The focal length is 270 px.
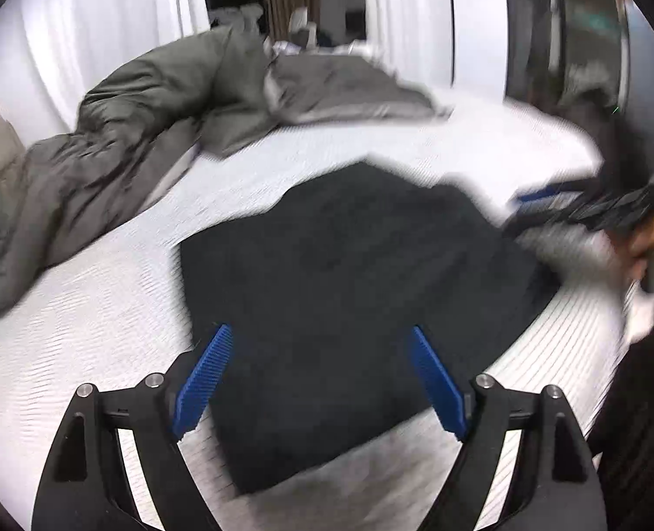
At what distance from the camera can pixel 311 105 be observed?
58.0 cm

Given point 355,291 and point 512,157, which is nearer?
point 355,291

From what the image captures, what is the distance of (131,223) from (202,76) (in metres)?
0.447

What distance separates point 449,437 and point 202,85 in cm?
82.8

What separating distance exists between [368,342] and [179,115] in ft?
2.258

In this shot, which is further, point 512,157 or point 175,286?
point 512,157

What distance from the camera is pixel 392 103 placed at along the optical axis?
0.624 meters

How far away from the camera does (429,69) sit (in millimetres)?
1663

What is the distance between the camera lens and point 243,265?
25.5 cm

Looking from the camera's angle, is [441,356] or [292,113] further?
[292,113]

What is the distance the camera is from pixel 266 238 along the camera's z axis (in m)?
0.279

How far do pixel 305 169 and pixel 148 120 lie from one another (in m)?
0.413

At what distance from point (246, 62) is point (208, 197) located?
1.468 feet

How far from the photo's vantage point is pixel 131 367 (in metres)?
0.192

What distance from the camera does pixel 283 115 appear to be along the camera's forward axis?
577mm

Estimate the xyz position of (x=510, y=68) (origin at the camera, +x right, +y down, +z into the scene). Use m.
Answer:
(1.336, -1.408, 1.190)

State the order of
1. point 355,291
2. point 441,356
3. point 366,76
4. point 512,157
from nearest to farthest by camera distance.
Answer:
point 441,356 → point 355,291 → point 512,157 → point 366,76

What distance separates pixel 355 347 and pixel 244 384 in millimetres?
84

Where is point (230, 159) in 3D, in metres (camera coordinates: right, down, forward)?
(-0.210, -0.233, 0.532)

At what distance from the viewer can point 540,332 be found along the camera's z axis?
0.188 meters

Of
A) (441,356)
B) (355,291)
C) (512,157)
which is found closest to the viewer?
(441,356)

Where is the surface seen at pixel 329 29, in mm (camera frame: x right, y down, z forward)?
(45, -2594, 2115)

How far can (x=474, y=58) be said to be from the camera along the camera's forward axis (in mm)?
1314
